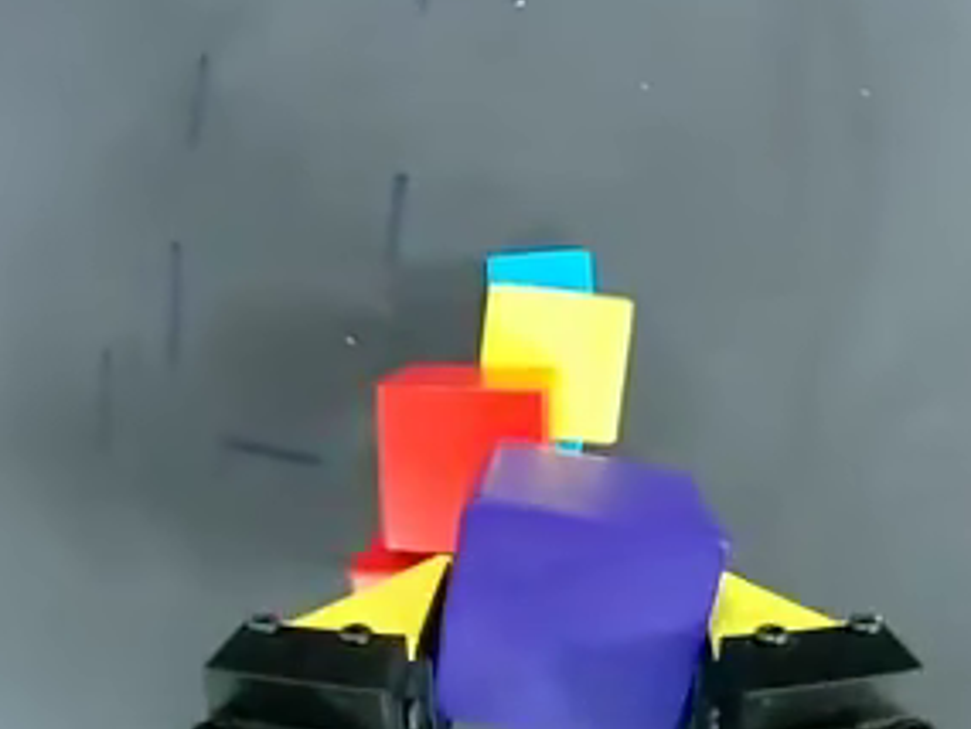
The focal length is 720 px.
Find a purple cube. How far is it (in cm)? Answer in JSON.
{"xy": [591, 553], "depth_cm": 8.1}
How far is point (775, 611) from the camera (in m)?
0.085
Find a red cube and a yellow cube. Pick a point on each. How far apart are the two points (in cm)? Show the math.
Red cube: at (441, 413), depth ≈ 11.9 cm
Yellow cube: at (570, 332), depth ≈ 14.8 cm
Gap across the image ≈ 2.5 cm
Depth gap = 14.8 − 11.9 = 2.9 cm
Distance = √(gap across the image² + depth gap²) = √(2.5² + 2.9²) = 3.8 cm
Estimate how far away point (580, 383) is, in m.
0.148
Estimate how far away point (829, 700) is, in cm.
6.8
